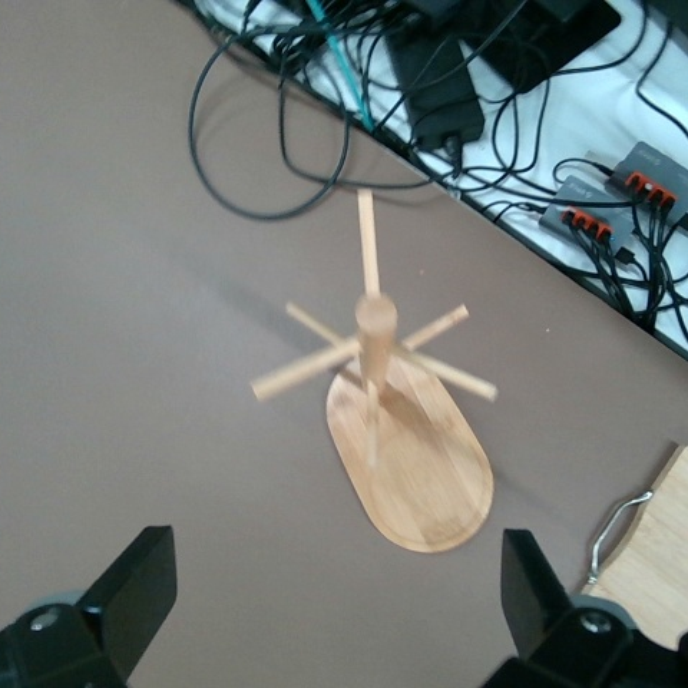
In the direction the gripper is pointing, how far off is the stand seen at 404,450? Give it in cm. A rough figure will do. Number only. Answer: 41
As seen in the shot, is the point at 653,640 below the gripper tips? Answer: yes
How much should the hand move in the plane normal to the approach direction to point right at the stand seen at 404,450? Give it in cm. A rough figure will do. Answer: 4 to the right; 8 down
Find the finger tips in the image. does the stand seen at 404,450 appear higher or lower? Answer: higher
